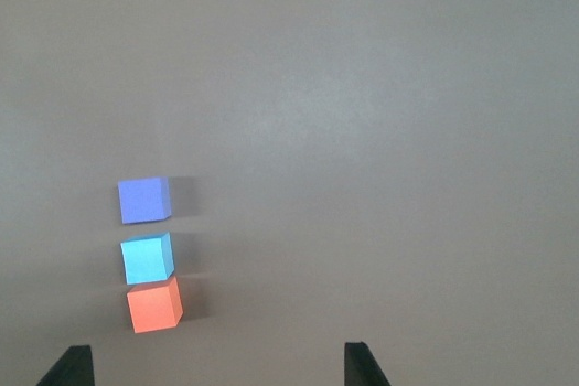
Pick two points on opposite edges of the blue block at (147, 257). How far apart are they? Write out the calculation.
Actual span: about 6.5 cm
Endpoints: (145, 236), (150, 281)
Apparent span = sqrt((150 - 145)^2 + (281 - 236)^2) = 45 px
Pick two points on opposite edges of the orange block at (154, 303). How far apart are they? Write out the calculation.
Actual span: about 6.7 cm
Endpoints: (150, 284), (161, 329)
Apparent span = sqrt((161 - 150)^2 + (329 - 284)^2) = 46 px
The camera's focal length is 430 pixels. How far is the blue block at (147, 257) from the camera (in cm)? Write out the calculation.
Distance = focal length * actual span / apparent span = 430 * 6.5 / 45 = 62.1 cm
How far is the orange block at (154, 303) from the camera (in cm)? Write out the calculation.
Distance = focal length * actual span / apparent span = 430 * 6.7 / 46 = 62.6 cm
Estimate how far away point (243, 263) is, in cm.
66.7
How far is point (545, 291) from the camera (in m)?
0.66
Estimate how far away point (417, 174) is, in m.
0.65
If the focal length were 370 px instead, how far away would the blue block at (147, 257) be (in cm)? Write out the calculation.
Distance = focal length * actual span / apparent span = 370 * 6.5 / 45 = 53.4 cm
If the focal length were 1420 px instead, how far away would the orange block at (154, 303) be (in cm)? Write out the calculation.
Distance = focal length * actual span / apparent span = 1420 * 6.7 / 46 = 206.8 cm
